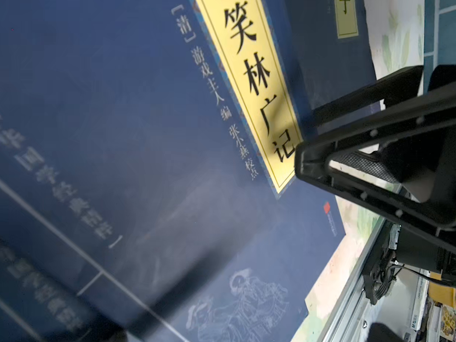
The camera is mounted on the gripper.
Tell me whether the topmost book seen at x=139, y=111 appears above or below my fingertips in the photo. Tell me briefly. In the photo, the topmost book seen at x=139, y=111 is above the fingertips.
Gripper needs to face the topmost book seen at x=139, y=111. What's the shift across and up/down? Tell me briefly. 38 mm to the left and 71 mm up.
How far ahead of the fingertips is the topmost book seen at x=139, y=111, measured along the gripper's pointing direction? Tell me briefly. Estimated 25 mm.
